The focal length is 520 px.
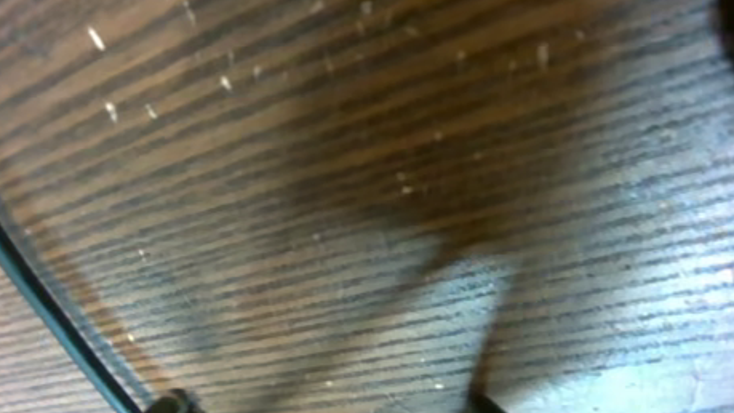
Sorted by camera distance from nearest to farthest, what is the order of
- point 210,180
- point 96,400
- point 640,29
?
point 640,29
point 210,180
point 96,400

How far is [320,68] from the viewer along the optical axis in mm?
72

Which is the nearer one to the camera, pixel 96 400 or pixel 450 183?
pixel 450 183

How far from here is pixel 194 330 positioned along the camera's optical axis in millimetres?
103

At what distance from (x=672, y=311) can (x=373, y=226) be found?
4.8cm

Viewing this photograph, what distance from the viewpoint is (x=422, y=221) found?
0.08 meters

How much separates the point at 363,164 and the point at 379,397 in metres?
0.05

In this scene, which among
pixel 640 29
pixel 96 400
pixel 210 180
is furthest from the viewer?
pixel 96 400

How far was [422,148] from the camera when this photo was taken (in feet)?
0.25

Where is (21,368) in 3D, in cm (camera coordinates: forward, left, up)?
(12.1, 8.5, -4.0)

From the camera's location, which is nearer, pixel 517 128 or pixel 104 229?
pixel 517 128

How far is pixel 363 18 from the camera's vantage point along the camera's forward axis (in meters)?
0.07

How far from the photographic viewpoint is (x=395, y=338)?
0.311 feet

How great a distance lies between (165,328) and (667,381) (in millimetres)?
94

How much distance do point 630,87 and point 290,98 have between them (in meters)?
0.04

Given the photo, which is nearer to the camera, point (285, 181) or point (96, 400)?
point (285, 181)

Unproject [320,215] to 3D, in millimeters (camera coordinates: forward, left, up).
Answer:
(84, 8, -1)

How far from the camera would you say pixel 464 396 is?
9.9 centimetres

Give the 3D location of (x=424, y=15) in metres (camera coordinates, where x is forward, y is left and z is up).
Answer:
(0.067, -0.007, 0.024)

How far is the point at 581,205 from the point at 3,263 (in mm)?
107

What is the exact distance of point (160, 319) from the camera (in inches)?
4.07

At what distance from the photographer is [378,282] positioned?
0.292 ft

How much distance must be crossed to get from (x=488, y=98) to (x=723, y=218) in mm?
37
